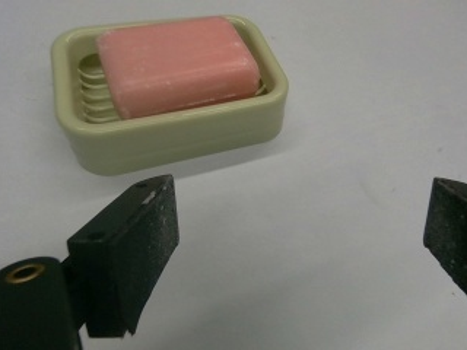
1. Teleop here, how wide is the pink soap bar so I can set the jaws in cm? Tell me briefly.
7.3 centimeters or so.
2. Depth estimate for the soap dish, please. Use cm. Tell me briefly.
Looks like 15.7 centimeters.
